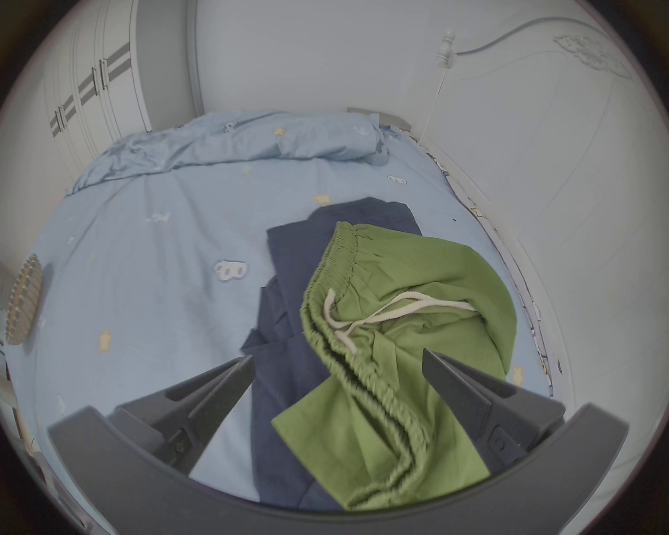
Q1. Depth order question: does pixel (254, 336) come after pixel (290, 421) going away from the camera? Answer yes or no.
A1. Yes.

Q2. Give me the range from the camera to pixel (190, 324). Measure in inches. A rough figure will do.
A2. 7 inches.

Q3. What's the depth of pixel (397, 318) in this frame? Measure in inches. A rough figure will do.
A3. 6 inches.

